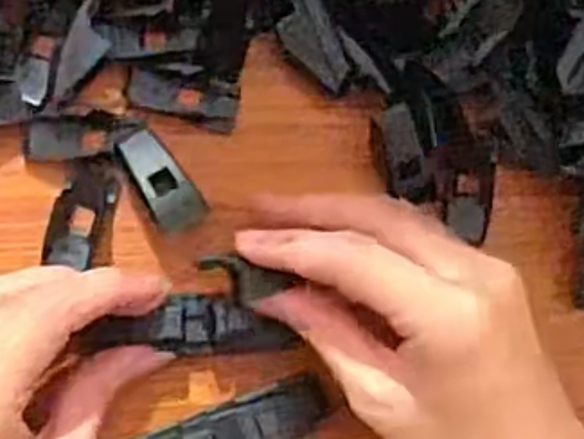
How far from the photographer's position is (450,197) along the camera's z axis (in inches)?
14.70

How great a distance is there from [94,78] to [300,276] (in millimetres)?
106

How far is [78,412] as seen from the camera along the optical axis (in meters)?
0.321

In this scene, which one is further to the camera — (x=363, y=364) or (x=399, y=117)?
(x=399, y=117)

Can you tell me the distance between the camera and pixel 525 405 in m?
0.304

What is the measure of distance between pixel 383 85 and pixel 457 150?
0.038m

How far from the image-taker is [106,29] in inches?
13.86

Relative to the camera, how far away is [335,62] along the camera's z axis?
363 mm

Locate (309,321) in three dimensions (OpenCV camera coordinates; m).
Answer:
(0.006, 0.032, 0.322)

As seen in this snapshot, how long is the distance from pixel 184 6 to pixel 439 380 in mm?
162

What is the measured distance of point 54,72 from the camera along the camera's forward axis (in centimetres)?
35.1

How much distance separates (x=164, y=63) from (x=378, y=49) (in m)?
0.078

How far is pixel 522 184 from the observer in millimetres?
366

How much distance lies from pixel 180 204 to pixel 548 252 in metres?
0.135

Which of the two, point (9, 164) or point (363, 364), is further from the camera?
point (9, 164)

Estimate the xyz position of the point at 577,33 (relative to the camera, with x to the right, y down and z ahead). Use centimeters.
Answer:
(10.1, -6.6, 35.1)

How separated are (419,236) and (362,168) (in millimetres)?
54

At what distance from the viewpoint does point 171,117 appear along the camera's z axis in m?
0.365

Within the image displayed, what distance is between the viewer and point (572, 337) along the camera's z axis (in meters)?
0.374

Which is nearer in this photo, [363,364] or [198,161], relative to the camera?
[363,364]

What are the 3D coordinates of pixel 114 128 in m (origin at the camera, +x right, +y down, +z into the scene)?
(-0.063, -0.032, 0.357)
